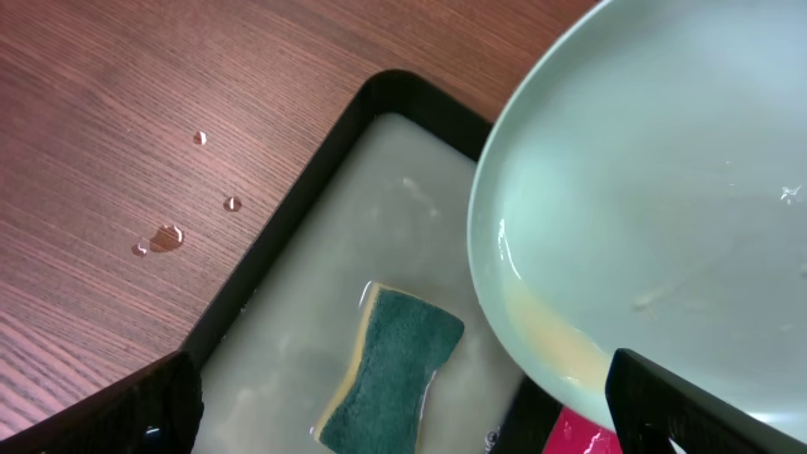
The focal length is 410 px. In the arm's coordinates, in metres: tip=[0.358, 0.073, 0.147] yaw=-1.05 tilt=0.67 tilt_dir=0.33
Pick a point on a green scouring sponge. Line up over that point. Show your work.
Green scouring sponge: pixel (410, 333)
Spot straight below the gripper: (365, 337)
Offset right in the picture ~ 0.024 m
Offset up in the picture ~ 0.002 m
Picture right, in the arm's axes = (cos(yaw), sin(yaw)) = (cos(-1.05), sin(-1.05)) = (0.498, -0.867)
Picture up, in the arm's axes = (-sin(yaw), cos(yaw)) = (0.867, 0.498)
Move = offset right * picture right + offset up * picture up = 0.024 * (0.498, -0.867) + 0.002 * (0.867, 0.498) = (0.014, -0.020) m
Target = tip + move = (0.358, 0.073) + (0.014, -0.020) = (0.372, 0.053) m
Length of the move = sqrt(0.014**2 + (-0.020)**2) = 0.024 m
Lined up before the move (within 0.02 m)? 0.024 >= 0.02, so no
